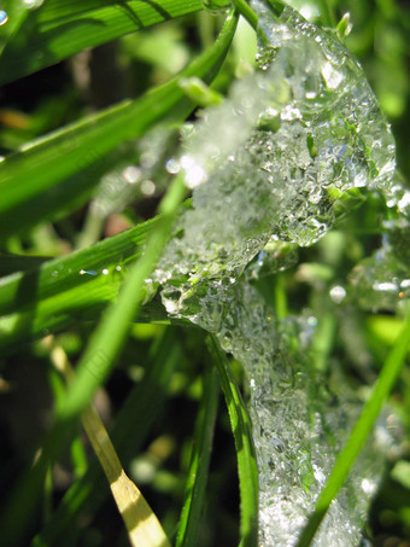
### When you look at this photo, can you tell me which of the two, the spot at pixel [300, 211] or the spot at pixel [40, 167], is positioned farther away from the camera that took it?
the spot at pixel [300, 211]

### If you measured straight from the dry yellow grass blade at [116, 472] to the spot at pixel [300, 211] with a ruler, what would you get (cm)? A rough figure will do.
6 centimetres

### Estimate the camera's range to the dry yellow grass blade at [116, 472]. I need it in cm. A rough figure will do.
16 centimetres

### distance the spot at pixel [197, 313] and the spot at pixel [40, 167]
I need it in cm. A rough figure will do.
4 centimetres

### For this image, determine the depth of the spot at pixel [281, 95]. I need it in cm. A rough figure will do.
15 centimetres

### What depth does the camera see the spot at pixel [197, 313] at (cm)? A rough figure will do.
16 centimetres

